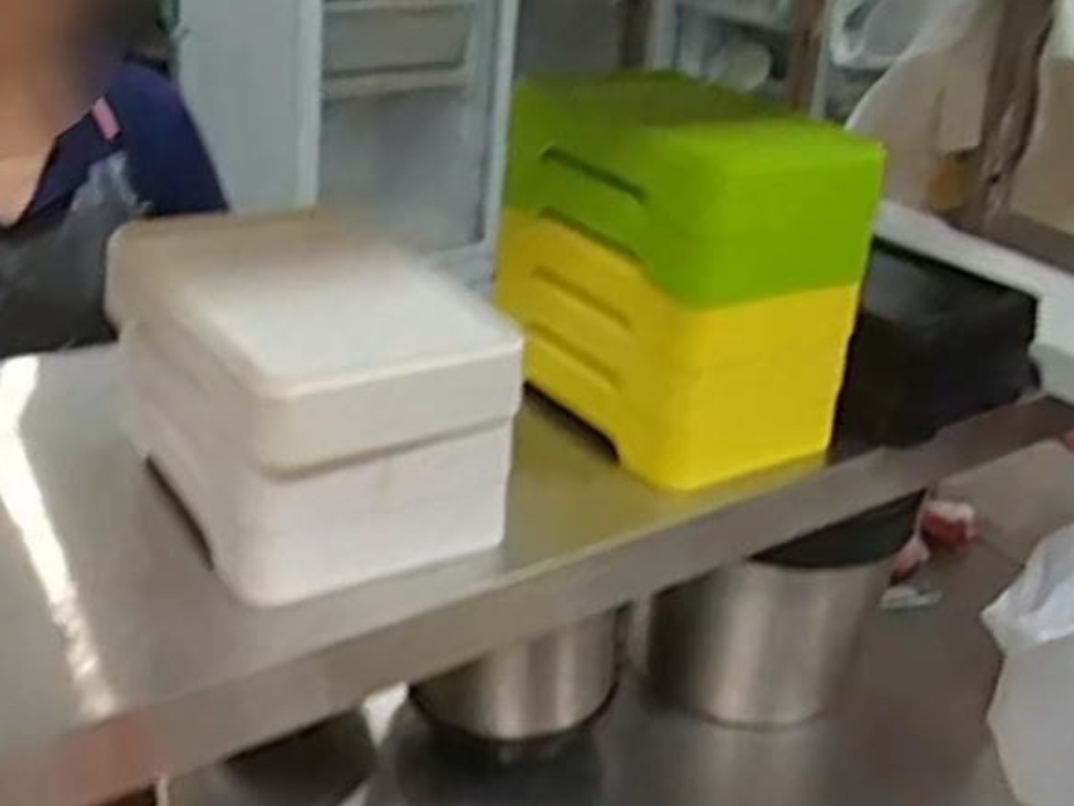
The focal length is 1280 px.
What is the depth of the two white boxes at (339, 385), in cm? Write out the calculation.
Endpoints: (125, 400), (522, 400)
Physical size ≈ 16.7 cm
Apparent size = 522 - 125 = 397 px
Depth = focal length · physical size / apparent size = 1280 · 16.7 / 397 = 53.8 cm
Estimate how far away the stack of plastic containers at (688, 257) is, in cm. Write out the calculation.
Endpoints: (677, 72), (677, 493)
Physical size ≈ 21.5 cm
Apparent size = 493 - 72 = 421 px
Depth = focal length · physical size / apparent size = 1280 · 21.5 / 421 = 65.4 cm
